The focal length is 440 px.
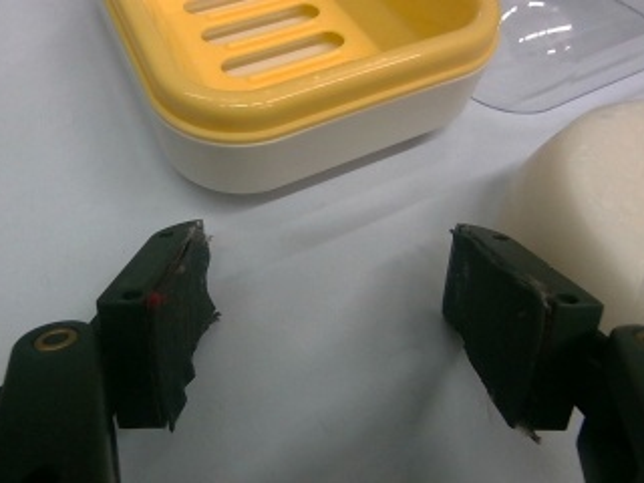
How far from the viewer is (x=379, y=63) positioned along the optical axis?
10.0cm

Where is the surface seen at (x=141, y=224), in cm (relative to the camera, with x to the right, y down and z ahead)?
(-5.0, -0.5, 11.7)

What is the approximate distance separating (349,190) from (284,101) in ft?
0.137

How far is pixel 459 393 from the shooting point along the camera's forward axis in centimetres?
10.2

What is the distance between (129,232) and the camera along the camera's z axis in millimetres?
115

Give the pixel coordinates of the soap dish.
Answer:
(304, 69)

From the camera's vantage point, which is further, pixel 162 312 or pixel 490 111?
pixel 490 111

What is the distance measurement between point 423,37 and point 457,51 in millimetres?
32

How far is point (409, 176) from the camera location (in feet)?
0.438

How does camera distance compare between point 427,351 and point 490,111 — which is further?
point 490,111

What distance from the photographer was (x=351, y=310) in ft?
0.361

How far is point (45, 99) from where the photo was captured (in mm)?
137

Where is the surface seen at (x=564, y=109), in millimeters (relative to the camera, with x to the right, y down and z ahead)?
(82, -45, 154)

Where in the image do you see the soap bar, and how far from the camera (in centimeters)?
[626,202], 8.8 centimeters

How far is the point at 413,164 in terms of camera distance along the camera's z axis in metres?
0.136

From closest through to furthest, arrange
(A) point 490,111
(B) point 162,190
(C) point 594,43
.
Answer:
(B) point 162,190 → (A) point 490,111 → (C) point 594,43

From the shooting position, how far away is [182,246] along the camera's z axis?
82 mm

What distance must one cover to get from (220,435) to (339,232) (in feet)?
0.194
